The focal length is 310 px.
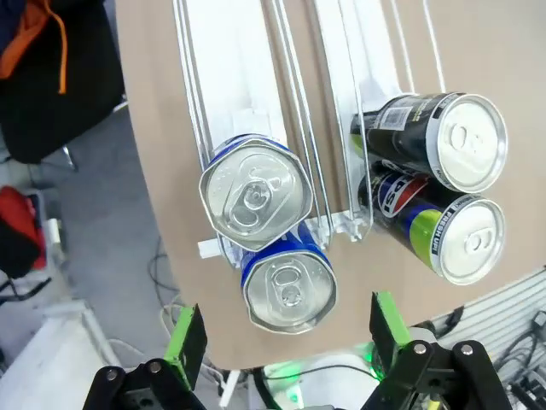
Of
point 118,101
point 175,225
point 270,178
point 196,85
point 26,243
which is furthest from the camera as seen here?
point 26,243

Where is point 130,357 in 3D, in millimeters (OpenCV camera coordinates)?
(-774, 712, 1378)

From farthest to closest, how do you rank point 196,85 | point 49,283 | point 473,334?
point 49,283 → point 473,334 → point 196,85

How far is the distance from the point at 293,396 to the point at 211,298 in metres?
0.330

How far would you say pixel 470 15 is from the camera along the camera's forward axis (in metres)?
0.249

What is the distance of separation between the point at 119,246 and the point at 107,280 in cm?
19.3

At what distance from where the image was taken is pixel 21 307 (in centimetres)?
125.5

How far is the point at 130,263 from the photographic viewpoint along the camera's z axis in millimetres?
1245

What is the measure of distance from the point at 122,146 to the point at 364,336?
3.782ft

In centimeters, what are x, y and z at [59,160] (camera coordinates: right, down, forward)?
(-95.5, -26.4, 108.7)

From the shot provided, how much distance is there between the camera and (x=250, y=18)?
23.4cm

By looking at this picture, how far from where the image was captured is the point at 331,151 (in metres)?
0.278

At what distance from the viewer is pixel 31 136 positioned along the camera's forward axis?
0.677m

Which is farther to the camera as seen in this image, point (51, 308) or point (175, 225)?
point (51, 308)

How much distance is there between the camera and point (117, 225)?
1.198 metres

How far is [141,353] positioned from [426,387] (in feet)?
5.313

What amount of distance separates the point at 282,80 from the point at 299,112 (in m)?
0.033

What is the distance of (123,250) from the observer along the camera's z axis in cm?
122.7

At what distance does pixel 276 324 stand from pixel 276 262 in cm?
3.7

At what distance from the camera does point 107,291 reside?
1.271m

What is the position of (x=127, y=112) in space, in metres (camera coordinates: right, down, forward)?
(-0.606, -0.434, 1.081)

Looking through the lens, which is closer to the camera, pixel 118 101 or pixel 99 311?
pixel 118 101

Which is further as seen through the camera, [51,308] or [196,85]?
[51,308]
